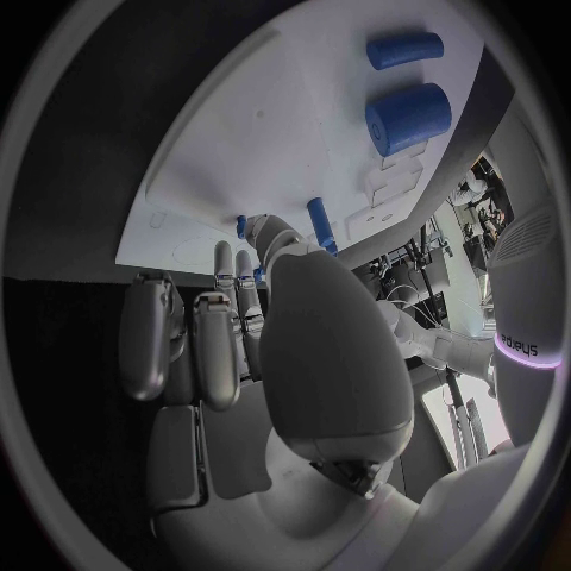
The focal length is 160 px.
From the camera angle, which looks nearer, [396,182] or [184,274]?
[396,182]

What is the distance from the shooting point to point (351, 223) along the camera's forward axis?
23.3cm

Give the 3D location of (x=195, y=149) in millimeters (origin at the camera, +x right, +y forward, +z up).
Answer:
(-44, 63, 56)

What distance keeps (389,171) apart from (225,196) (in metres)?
0.159

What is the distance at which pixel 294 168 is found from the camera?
0.333 ft

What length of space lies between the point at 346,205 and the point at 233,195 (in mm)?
155

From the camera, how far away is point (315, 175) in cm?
11.4

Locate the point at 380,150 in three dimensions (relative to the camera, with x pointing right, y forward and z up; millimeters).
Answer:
(71, 87, 78)

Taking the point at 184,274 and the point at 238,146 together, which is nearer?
the point at 238,146

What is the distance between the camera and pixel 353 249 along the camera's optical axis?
41.7cm

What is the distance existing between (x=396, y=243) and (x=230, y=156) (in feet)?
2.289

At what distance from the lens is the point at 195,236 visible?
0.457 ft

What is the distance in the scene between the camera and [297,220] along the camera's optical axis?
0.550ft

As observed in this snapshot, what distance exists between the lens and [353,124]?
9.1 cm

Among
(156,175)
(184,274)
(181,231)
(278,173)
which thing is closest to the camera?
(156,175)

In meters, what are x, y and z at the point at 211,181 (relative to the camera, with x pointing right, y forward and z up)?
(-0.044, 0.086, 0.052)

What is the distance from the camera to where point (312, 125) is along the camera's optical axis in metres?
0.073

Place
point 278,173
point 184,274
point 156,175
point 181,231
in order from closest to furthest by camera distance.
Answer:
point 156,175 → point 278,173 → point 181,231 → point 184,274

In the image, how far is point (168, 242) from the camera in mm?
128

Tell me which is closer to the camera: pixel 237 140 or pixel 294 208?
pixel 237 140

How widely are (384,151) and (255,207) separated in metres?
0.105

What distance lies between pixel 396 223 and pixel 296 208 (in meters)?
0.333

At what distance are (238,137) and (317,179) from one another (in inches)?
2.83
